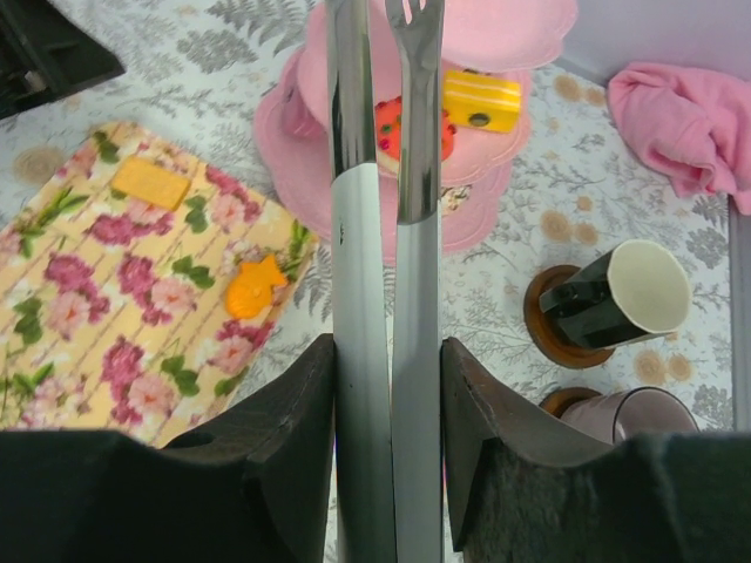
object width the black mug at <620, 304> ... 74 mm
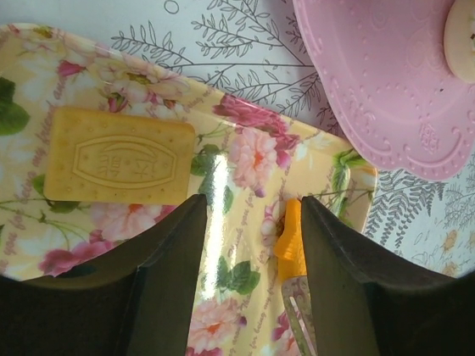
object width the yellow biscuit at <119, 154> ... 35 mm
